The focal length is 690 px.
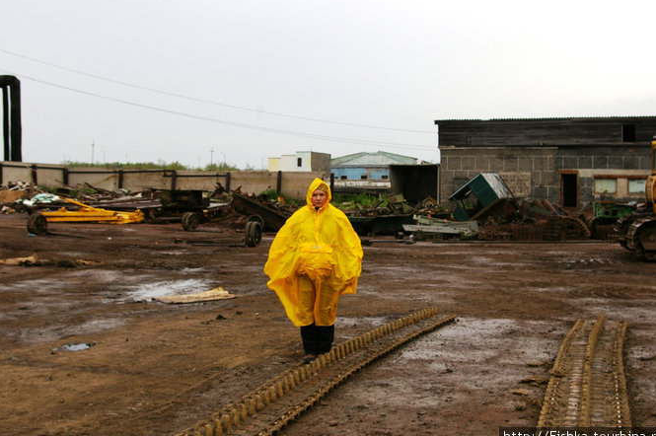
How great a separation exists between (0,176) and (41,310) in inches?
1294

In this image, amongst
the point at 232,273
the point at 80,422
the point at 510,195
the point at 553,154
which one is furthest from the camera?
the point at 553,154

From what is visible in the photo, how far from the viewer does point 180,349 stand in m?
7.23

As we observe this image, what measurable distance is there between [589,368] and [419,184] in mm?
42099

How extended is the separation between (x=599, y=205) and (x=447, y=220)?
20.6ft

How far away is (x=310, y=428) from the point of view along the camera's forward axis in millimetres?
4802

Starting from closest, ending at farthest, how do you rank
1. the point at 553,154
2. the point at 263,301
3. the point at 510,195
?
the point at 263,301 < the point at 510,195 < the point at 553,154

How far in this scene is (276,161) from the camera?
246 feet

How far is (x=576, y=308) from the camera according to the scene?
1029 centimetres

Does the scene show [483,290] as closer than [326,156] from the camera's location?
Yes

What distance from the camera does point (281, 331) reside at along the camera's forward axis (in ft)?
27.0

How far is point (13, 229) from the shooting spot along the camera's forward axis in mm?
21807

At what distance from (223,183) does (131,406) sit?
3652 cm

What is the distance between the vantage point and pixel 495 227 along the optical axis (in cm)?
2565

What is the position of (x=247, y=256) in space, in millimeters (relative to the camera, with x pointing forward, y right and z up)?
(17393, -2037, -981)

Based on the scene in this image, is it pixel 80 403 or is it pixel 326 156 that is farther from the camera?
pixel 326 156

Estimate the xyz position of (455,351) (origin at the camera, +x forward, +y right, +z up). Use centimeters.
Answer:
(716, 132, -138)

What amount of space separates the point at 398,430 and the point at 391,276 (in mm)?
9546

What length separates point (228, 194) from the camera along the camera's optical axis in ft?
121

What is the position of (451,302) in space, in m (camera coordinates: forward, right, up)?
(10.79, 1.92, -1.32)

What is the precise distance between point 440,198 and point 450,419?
110 ft

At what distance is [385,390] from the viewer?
18.7ft

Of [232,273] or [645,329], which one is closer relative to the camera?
[645,329]
